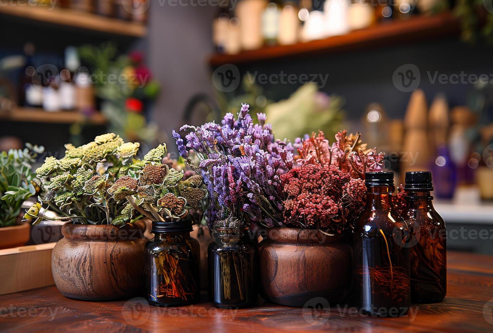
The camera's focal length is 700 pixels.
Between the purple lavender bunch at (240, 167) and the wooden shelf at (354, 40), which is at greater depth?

wooden shelf

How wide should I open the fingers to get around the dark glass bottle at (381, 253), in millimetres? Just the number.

51

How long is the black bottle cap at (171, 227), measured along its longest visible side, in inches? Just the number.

1.6

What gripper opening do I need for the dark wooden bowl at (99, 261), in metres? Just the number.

0.095

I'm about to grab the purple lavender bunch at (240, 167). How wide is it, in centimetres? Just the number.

12.2

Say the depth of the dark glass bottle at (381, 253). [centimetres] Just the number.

65.3

